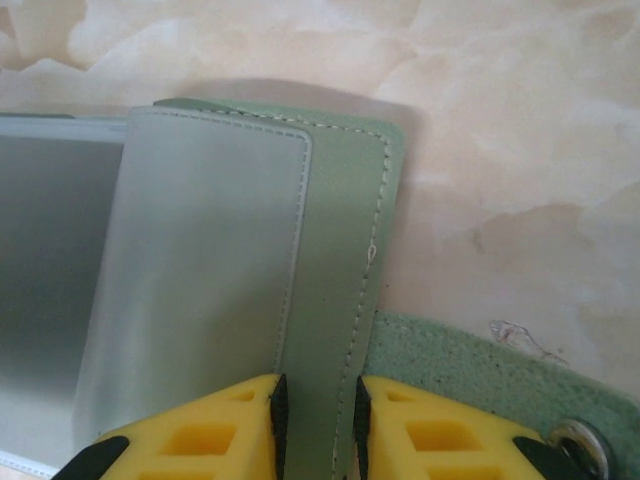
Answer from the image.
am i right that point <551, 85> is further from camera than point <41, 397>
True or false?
false
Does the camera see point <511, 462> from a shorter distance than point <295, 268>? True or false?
true
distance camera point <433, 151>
90 millimetres
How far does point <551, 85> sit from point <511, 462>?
73 millimetres
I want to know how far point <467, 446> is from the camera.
66 millimetres
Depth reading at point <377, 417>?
70 millimetres
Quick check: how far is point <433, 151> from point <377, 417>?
57 millimetres
